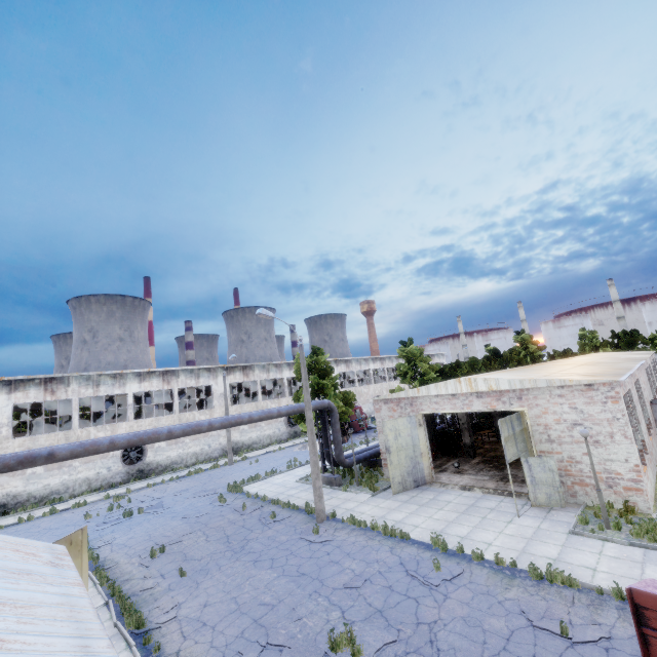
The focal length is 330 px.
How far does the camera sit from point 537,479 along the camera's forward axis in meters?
14.0

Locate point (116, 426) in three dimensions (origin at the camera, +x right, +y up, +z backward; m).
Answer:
(-19.10, -8.83, -29.59)

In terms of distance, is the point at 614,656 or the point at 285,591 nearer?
the point at 614,656

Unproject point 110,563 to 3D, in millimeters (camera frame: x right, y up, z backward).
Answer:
(-9447, -10159, -14227)

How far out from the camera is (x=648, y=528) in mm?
11016

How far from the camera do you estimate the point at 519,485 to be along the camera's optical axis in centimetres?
1669

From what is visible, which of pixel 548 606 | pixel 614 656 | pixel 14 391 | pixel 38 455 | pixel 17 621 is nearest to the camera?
pixel 17 621

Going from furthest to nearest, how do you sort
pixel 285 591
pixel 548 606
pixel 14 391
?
pixel 14 391, pixel 285 591, pixel 548 606

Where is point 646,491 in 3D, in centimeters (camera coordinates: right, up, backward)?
(1211, -620, -1252)

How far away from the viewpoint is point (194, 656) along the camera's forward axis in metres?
8.39

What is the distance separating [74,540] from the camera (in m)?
6.11

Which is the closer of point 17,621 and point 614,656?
point 17,621

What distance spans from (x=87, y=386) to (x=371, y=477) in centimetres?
2543

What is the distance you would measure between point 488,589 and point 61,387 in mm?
32602

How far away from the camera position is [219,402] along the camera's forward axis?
36.5m

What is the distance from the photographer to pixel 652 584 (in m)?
4.42

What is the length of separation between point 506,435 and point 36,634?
1524cm

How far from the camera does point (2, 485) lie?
24.1m

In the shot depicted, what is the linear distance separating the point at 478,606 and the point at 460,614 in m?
0.61

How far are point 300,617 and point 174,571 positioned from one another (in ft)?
21.3

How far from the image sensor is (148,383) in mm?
32094

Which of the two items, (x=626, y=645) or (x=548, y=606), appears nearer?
(x=626, y=645)

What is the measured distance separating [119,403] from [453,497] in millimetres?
54145
